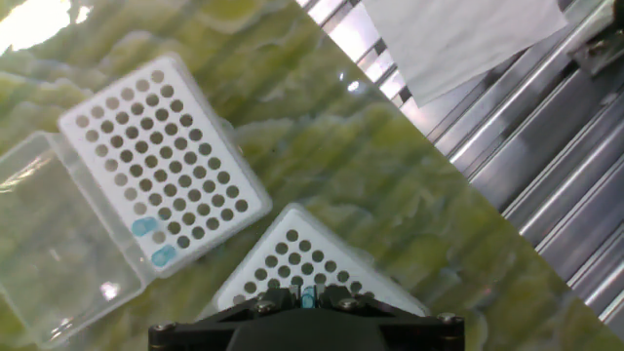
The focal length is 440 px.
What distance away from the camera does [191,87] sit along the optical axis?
0.281 meters

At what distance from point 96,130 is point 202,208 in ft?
0.265

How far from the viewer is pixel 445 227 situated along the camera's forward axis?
345mm

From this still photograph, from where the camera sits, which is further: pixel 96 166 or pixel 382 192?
pixel 382 192

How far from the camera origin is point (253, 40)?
33.2 cm

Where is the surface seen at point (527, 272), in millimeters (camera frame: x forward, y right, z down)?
(349, 168, 80)

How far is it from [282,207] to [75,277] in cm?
16.5

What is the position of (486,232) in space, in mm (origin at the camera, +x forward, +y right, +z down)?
(346, 134, 48)

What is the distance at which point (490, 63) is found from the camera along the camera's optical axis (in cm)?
34.2

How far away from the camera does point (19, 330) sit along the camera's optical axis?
33.7 centimetres

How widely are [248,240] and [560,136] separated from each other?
0.844 ft

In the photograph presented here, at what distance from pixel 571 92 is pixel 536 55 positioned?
0.041 meters

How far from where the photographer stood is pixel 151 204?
279mm

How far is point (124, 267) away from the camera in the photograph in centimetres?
33.7

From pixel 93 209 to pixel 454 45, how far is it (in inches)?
11.88

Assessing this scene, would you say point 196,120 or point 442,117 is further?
point 442,117

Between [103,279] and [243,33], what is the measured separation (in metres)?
0.214

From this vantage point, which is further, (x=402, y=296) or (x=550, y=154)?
(x=550, y=154)

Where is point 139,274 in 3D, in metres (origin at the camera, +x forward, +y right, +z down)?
(0.337, -0.134, 0.079)

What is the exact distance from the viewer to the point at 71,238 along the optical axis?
0.334 m

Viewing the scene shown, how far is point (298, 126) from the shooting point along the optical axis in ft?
1.105
